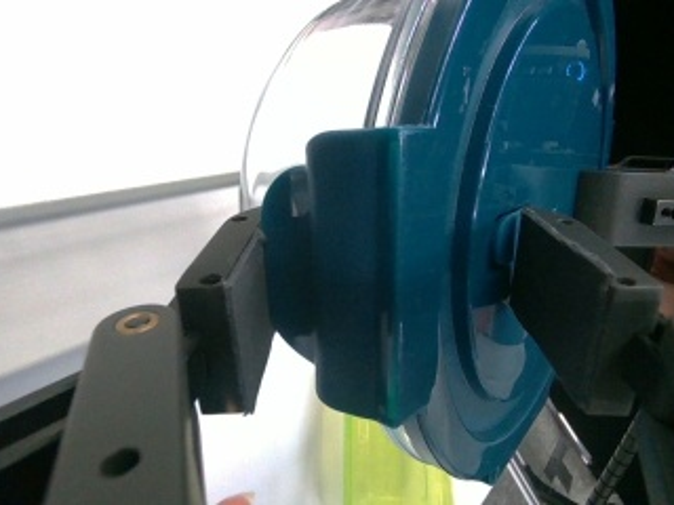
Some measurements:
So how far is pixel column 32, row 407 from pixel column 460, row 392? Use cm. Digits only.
9.6
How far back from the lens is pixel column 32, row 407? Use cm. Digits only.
7.1
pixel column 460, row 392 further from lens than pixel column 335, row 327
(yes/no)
yes
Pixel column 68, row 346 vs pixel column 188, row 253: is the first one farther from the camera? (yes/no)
no
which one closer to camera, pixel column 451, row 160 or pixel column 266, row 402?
pixel column 451, row 160
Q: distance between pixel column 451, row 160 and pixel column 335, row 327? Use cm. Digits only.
4.1
